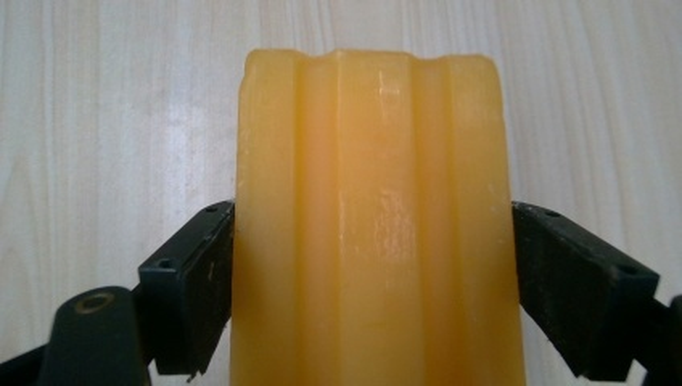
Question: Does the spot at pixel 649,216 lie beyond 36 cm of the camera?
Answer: nope

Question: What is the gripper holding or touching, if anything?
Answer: a yellow-orange grooved block

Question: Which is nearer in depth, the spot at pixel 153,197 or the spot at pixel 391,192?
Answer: spot at pixel 391,192

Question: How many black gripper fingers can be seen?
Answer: There are two black gripper fingers.

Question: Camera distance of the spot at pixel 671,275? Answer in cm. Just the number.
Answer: 17.9

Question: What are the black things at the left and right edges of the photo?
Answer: gripper fingers

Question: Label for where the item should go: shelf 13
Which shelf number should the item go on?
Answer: shelf 13

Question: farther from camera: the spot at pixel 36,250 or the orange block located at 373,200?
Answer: spot at pixel 36,250

